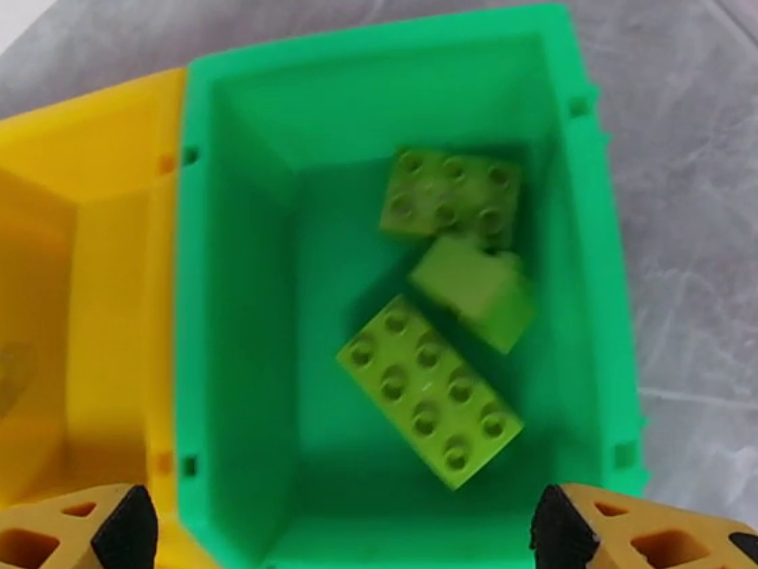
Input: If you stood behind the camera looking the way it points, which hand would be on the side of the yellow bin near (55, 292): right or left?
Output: Left
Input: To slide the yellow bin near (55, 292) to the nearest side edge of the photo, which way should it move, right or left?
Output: Left
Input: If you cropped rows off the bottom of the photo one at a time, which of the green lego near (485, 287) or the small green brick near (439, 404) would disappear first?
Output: The small green brick
